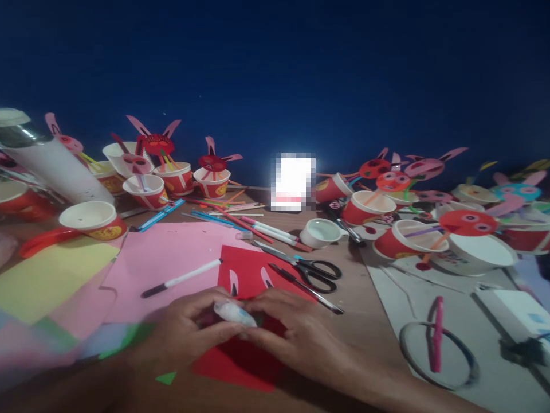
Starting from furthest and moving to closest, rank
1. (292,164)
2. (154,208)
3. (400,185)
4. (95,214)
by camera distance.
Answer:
1. (292,164)
2. (400,185)
3. (154,208)
4. (95,214)

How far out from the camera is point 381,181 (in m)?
0.40

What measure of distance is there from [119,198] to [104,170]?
0.285 ft

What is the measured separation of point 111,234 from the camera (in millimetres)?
274

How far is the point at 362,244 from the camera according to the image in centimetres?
39.6

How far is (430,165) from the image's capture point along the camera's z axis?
368 millimetres

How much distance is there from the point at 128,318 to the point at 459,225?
0.50 m

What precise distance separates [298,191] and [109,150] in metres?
0.42

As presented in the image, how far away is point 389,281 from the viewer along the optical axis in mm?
351

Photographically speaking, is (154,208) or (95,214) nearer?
(95,214)

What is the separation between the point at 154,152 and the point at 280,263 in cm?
37.9

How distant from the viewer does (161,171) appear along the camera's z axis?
0.37 metres

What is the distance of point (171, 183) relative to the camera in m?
0.37

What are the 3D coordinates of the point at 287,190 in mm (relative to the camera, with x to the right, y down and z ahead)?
(27, -53, 457)

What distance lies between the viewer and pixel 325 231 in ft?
1.19

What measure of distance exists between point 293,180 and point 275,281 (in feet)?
0.99

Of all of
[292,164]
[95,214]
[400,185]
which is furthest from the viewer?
[292,164]

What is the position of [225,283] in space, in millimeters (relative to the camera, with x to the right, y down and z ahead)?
(-82, 167, 285)

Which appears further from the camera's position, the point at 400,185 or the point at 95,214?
the point at 400,185

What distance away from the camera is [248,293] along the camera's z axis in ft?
0.92

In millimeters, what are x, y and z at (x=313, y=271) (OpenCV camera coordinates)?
(65, 150, 330)

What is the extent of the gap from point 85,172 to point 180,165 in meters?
0.17
